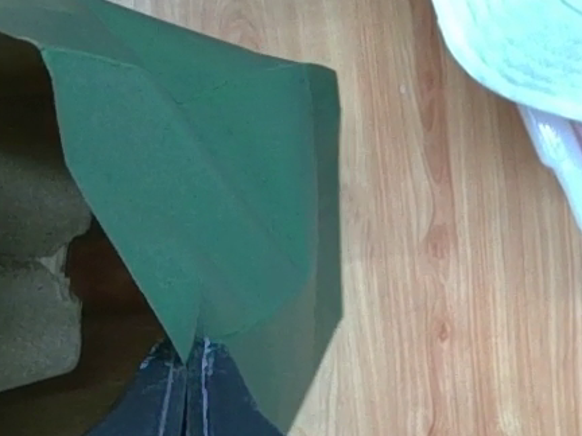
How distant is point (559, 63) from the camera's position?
1.109ft

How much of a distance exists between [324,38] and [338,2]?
0.066 feet

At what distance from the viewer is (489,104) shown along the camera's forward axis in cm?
48.1

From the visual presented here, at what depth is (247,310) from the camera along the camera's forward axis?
0.157 meters

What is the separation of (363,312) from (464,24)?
7.14 inches

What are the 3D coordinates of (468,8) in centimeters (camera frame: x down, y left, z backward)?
(-7.9, -6.6, -34.3)

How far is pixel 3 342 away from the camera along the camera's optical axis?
8.78 inches

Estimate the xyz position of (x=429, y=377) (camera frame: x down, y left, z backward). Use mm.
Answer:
(88, -74, -485)

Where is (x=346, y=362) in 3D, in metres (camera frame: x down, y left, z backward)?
(0.079, -0.029, -0.475)

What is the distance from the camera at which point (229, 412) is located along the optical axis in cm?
10.6

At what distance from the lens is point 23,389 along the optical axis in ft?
0.756

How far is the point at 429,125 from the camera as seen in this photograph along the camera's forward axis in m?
0.475

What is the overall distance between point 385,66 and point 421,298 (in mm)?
125

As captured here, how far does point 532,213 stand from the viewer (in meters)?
0.489

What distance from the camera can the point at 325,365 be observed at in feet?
1.551
